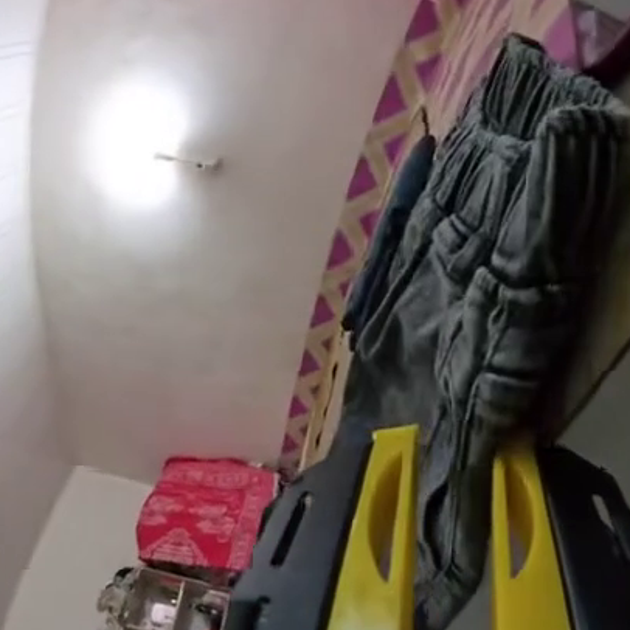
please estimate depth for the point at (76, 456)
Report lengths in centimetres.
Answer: The point at (76, 456) sits about 427.8 cm away.
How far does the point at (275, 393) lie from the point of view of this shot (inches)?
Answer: 128.9 in, roughly.
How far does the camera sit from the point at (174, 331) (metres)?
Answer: 3.172 m from the camera.
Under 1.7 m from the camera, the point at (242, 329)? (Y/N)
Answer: N
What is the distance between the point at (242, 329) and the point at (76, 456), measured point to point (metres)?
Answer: I get 2.717 m.
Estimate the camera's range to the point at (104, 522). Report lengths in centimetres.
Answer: Roughly 377.5 cm.
